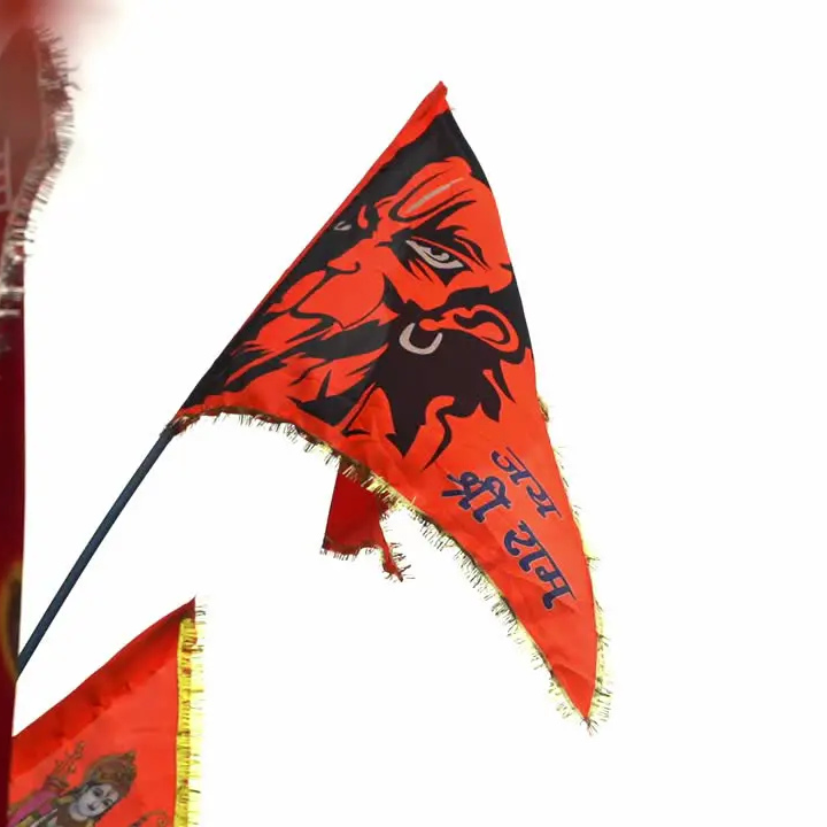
- How far is the black flagpole @ (x=93, y=546) from me, looking through this camera? Answer in cm. Digits only.
= 216
- Determine the distance from the black flagpole @ (x=93, y=546) to the orange flag with deity print @ (x=426, y=386). Answer in cm. Digits only.
= 50
- How far away does the orange flag with deity print @ (x=426, y=386) sit from the point where this was shot? Answer in cm. Digits only.
= 230
- What's the camera's distance to the spot at pixel (x=533, y=517)? Answer in cm. Digits only.
= 222
- What depth does the camera see the spot at pixel (x=572, y=621) at? Answer in cm. Digits only.
= 218
- In this picture, how far from the camera is the spot at pixel (x=83, y=13)? Answer in cm. Digits only.
= 106
- how far between the spot at pixel (x=572, y=621) and the spot at pixel (x=83, y=13)
Answer in cm. Digits only.
= 131
